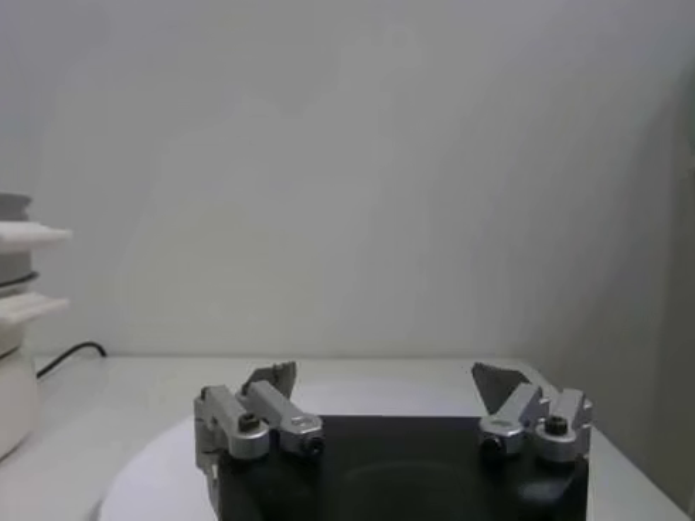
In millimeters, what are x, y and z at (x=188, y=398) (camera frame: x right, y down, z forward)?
(-182, 159, 538)

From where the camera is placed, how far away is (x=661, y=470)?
2.114ft

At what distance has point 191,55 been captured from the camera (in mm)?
632

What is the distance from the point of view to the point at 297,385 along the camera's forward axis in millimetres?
566

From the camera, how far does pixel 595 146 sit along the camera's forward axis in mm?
604

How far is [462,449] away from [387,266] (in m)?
0.502

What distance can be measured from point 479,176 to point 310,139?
23.4cm

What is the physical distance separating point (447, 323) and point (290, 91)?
0.384 metres

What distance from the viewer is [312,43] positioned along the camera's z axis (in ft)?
2.025

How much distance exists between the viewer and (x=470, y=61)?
604mm

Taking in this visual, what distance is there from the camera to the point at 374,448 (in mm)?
146

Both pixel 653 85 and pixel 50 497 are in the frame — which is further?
pixel 653 85

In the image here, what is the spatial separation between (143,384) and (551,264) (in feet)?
1.817

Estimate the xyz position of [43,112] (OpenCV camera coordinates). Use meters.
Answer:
(-0.424, -0.206, 0.658)

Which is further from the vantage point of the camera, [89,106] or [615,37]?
[89,106]

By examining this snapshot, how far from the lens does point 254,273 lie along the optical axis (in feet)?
2.163

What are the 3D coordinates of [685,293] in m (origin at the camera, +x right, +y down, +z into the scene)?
(0.466, 0.046, 0.616)

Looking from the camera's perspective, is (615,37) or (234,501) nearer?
(234,501)

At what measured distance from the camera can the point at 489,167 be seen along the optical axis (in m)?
0.618

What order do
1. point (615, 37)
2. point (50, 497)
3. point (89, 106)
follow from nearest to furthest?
point (50, 497), point (615, 37), point (89, 106)

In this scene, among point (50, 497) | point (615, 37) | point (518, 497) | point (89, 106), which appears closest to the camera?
point (518, 497)

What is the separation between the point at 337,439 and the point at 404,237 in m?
0.502

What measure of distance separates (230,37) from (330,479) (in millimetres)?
631
